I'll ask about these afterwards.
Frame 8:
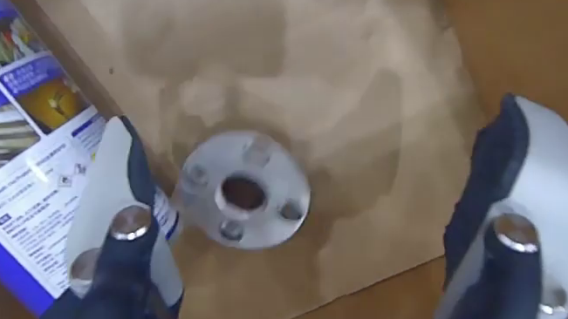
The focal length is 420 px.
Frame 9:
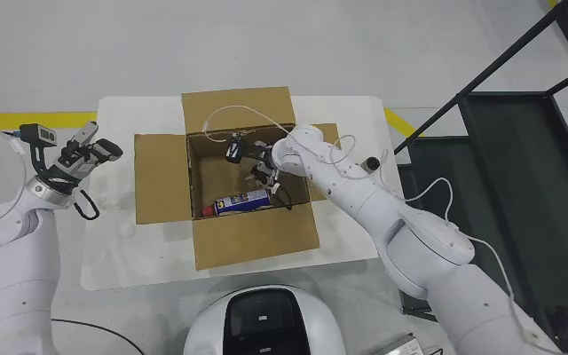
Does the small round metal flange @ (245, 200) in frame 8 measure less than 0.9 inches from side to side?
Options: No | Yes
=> No
